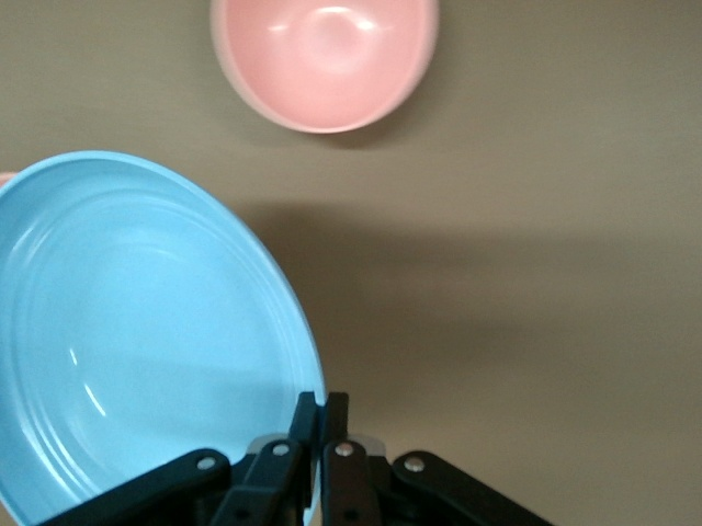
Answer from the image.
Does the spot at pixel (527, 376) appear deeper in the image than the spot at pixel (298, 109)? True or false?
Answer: true
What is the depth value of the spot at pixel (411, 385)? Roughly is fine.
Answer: 37cm from the camera.
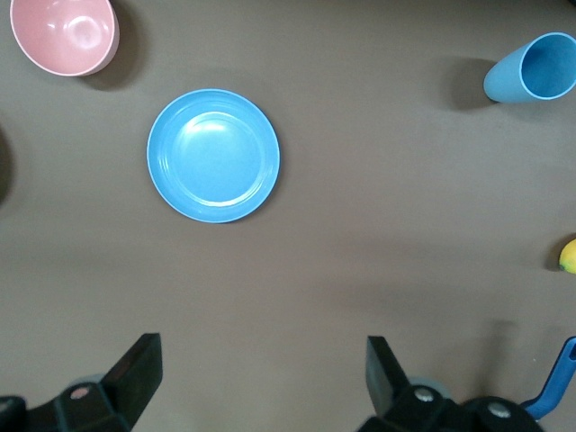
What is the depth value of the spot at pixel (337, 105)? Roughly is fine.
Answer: 53cm from the camera.
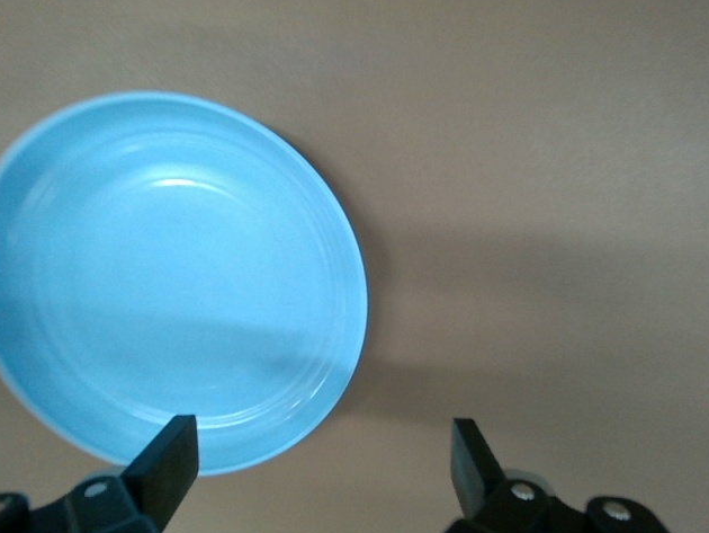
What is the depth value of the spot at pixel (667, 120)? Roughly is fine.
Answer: 22cm from the camera.
